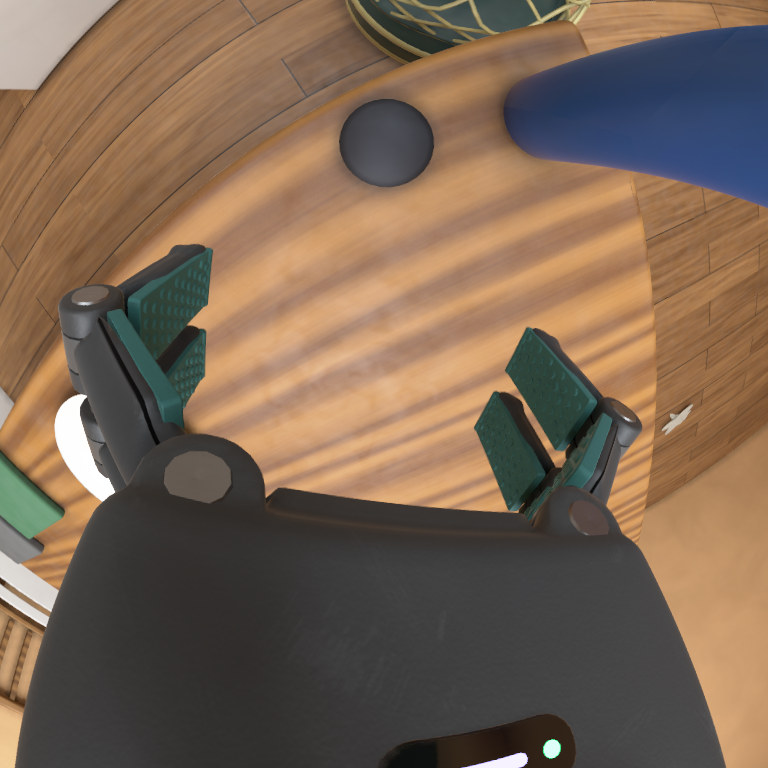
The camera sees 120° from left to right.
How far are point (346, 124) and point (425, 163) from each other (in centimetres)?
6.2

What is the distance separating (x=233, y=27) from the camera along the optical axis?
1.884 ft

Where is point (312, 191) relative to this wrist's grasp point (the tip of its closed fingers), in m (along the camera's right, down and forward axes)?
(-0.045, -0.131, 0.114)

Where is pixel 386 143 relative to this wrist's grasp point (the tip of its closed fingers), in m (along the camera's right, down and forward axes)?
(0.010, -0.151, 0.083)

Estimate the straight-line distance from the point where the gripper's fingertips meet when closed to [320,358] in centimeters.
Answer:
20.2

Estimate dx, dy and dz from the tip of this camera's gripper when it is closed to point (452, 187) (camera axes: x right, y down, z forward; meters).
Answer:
(0.060, -0.137, 0.119)

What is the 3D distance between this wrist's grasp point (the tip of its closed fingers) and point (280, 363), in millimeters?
214

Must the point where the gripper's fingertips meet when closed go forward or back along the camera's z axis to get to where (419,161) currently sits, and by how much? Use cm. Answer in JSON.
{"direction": "forward", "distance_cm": 9.2}

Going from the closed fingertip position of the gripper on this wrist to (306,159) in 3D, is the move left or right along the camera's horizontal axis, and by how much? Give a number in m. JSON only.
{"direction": "left", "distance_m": 0.049}

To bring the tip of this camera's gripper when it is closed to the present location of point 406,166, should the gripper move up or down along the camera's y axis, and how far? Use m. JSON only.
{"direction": "up", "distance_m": 0.138}

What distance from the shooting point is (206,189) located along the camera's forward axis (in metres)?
0.231

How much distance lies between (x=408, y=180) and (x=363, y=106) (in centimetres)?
6.3

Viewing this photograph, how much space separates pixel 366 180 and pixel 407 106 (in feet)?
0.203

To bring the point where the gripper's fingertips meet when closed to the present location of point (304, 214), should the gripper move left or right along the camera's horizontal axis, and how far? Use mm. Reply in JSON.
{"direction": "left", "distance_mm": 52}

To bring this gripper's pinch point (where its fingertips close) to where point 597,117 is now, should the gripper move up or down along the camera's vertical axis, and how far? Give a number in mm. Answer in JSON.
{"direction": "up", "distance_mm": 113}

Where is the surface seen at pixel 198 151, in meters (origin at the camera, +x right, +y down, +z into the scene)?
(-0.510, -0.639, 0.772)

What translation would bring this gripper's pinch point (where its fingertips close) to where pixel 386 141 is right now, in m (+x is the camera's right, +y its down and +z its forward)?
(0.010, -0.152, 0.082)

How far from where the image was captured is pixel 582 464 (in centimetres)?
6.3

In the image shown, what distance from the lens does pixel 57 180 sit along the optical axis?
27.89 inches

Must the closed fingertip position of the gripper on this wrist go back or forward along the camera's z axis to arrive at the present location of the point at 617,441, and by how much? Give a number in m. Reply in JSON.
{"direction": "back", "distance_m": 0.045}
